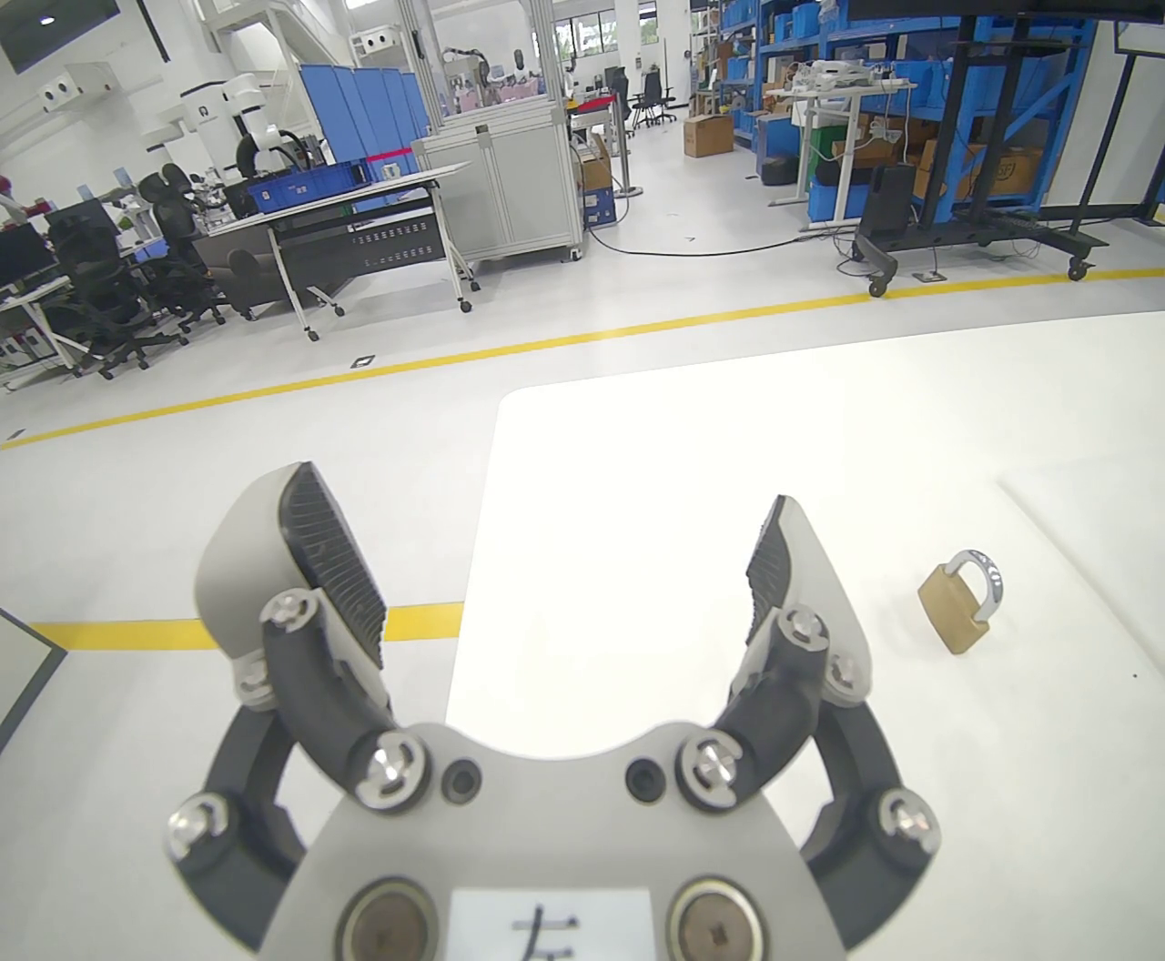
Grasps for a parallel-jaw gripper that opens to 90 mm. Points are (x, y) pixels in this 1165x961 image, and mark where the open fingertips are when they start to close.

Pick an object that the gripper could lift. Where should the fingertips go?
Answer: [[924, 534], [1009, 664]]

